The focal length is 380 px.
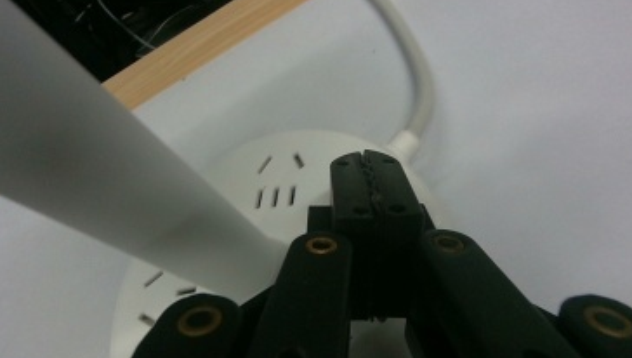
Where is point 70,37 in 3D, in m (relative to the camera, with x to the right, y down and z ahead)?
(-0.926, -0.534, 1.426)

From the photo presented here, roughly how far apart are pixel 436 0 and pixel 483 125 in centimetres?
8.9

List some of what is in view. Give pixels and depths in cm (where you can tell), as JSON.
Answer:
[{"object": "white stem", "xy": [89, 172], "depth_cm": 6.0}, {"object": "white cable", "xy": [422, 86]}]

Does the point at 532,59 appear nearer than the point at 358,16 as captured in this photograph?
Yes

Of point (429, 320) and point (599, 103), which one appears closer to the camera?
point (429, 320)

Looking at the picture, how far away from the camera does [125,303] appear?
129 mm

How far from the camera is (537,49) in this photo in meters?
0.16

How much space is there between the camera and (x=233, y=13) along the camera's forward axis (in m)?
0.30

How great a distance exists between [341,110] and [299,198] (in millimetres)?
71

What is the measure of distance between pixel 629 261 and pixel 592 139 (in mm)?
45

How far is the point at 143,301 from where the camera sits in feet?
0.42

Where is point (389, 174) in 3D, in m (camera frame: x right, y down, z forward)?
(0.016, -0.001, 0.083)

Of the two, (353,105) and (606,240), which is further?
(353,105)

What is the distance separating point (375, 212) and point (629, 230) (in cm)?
9.9

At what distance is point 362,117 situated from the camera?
6.96 inches

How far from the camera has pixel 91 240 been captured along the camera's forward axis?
0.20m

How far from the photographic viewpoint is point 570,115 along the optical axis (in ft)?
0.46

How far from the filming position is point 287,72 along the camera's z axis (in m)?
0.21
